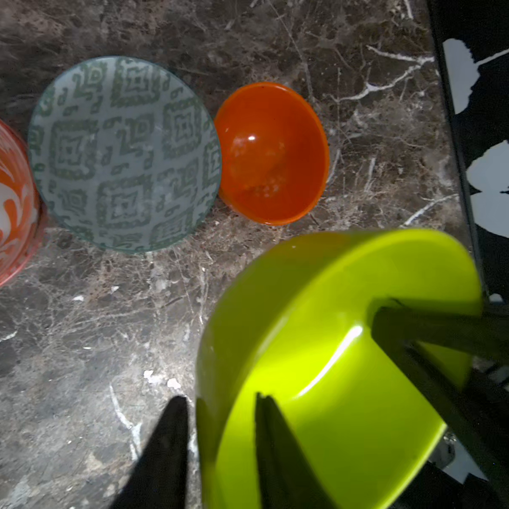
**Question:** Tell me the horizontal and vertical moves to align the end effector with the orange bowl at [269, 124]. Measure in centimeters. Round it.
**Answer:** right 5 cm, then up 6 cm

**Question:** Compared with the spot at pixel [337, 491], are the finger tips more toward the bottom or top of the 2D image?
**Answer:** top

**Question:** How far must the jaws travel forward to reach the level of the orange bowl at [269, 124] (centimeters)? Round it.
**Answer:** roughly 23 cm

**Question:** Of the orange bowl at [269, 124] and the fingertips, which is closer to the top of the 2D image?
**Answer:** the orange bowl at [269, 124]

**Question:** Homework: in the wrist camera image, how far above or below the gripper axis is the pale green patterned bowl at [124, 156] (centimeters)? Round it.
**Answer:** up 5 cm

